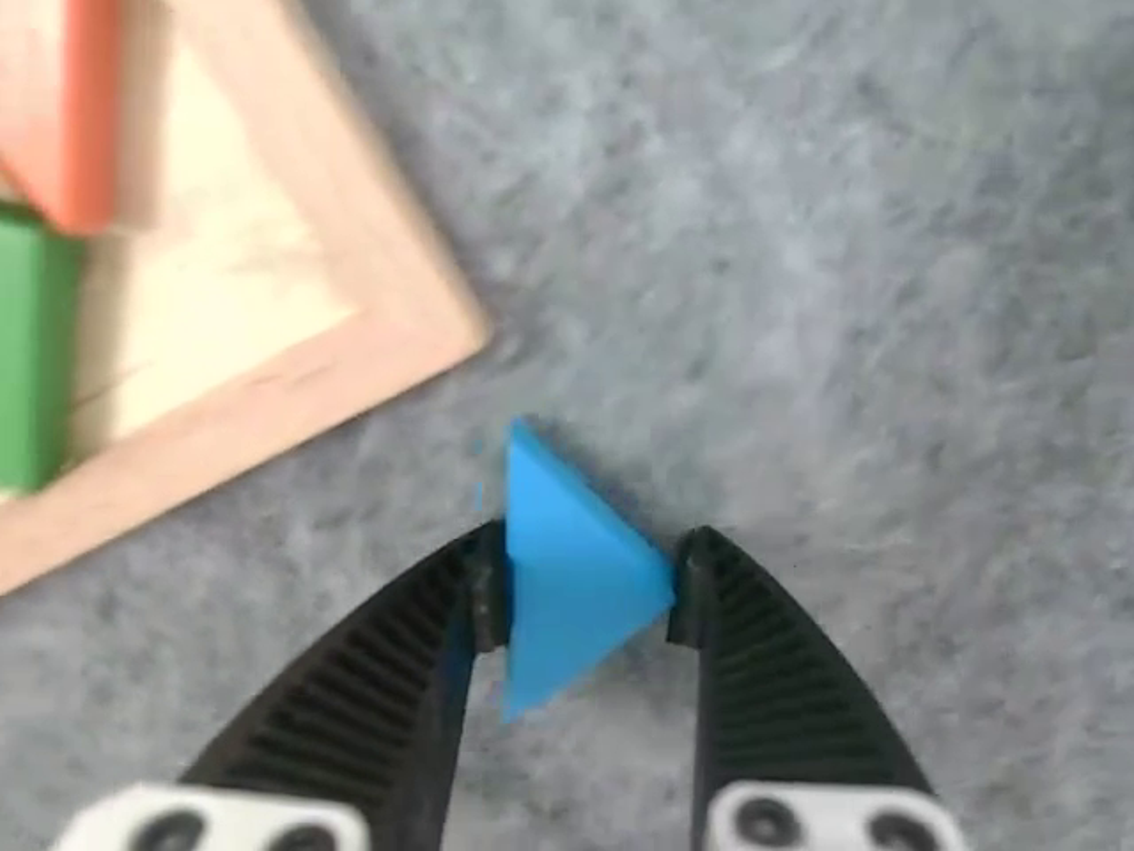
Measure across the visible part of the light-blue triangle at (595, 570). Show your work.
Physical size ≈ 2.3 cm
Opposite edges: (509, 569), (672, 572)
Size in pixels = √((672 − 509)² + (572 − 569)²) = 163 px
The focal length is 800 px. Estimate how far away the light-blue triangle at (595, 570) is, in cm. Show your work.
Depth = focal length × physical size / size in pixels = 800 × 2.3 / 163 = 11.3 cm
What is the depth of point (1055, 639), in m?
0.13
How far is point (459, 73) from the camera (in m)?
0.09
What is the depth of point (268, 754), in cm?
8.1
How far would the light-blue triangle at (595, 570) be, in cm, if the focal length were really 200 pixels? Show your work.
Depth = focal length × physical size / size in pixels = 200 × 2.3 / 163 = 2.8 cm
